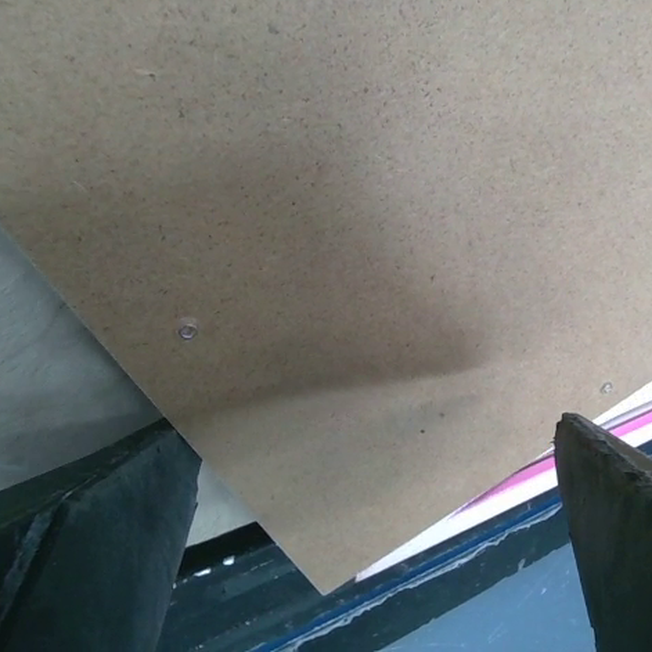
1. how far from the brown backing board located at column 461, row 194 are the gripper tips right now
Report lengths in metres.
about 0.059 metres
